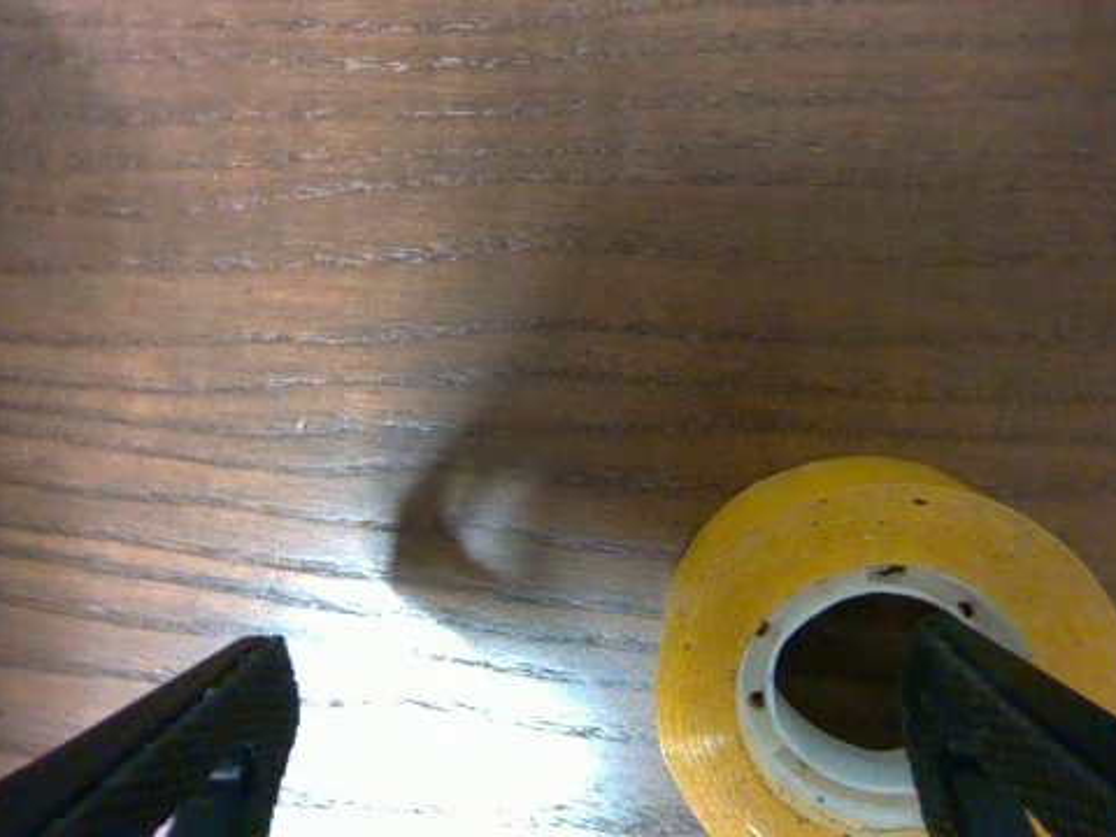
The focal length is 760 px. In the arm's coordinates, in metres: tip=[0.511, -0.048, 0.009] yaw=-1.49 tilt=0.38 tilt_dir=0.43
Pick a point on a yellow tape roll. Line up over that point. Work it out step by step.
Yellow tape roll: at (800, 547)
Where the gripper would land: (596, 638)
Gap right in the picture ≈ 0.027 m
Gap up in the picture ≈ 0.019 m
Picture right, in the arm's axes = (cos(yaw), sin(yaw)) = (cos(-1.49), sin(-1.49)) = (0.081, -0.997)
Picture up, in the arm's axes = (-sin(yaw), cos(yaw)) = (0.997, 0.081)
Move = gap right × picture right + gap up × picture up = 0.027 × (0.081, -0.997) + 0.019 × (0.997, 0.081) = (0.021, -0.025) m
Goal = tip + move = (0.511, -0.048) + (0.021, -0.025) = (0.532, -0.073) m
Distance to move = √(0.021² + (-0.025)²) = 0.033 m
Lined up before moving (within 0.02 m)? 0.033 ≥ 0.02, so no
